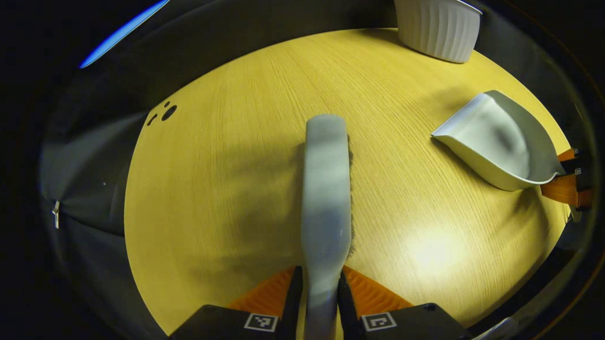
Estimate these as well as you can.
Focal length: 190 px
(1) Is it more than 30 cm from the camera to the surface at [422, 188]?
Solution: No.
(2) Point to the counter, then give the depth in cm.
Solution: [220, 193], 22.5 cm
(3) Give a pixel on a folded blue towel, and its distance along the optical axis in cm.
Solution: This image doesn't seem to have a folded blue towel in it.
